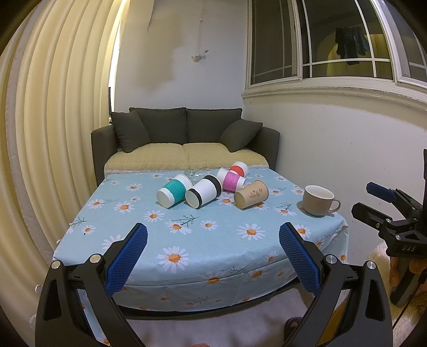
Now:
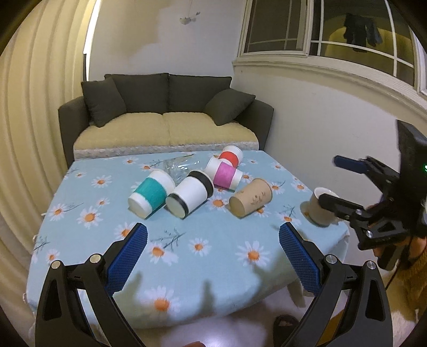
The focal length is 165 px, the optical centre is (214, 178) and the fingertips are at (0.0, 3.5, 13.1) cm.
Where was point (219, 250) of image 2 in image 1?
[224, 227]
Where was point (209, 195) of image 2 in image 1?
[218, 194]
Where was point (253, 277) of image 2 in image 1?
[250, 246]
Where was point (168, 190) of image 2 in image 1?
[187, 187]
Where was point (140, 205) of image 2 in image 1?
[166, 195]
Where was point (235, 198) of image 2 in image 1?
[238, 193]
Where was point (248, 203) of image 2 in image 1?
[248, 196]
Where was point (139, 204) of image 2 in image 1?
[165, 194]
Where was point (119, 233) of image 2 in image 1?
[147, 216]
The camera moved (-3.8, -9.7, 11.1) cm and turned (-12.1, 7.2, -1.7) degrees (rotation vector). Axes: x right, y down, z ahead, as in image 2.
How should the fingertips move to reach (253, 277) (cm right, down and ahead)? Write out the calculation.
Match in image 1: (250, 246)
Lens distortion: too large to triangulate
Estimated depth ≈ 23.9 cm
Right of the camera ≈ 6.6 cm
Down from the camera ≈ 16.8 cm
Offset = (right, down, depth) - fingertips = (6.6, 16.8, 23.9) - (0.0, 3.5, 13.1) = (6.6, 13.3, 10.8) cm
Between the fingers? no
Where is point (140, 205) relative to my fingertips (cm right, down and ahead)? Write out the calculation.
Match in image 1: (166, 195)
Lens distortion: small
Without the rotation = (166, 195) rotated by (12.1, -7.2, 1.7) degrees = (142, 158)
Shift in y = 158 - 205 = -47 px
Pixels from centre = 158 - 178 = -20 px
Depth = (focal length * move down - pixels from centre * move ahead) / shift = (165 * (-9.7) - (-20) * 11.1) / (-47) = (-1600.5 - (-222)) / (-47) = -1378.5 / (-47) = 29.3 cm
Right of the camera ≈ -14.3 cm
Down from the camera ≈ 5.1 cm
Offset = (right, down, depth) - fingertips = (-14.3, 5.1, 29.3) - (0.0, 3.5, 13.1) = (-14.3, 1.6, 16.2) cm
Between the fingers? no
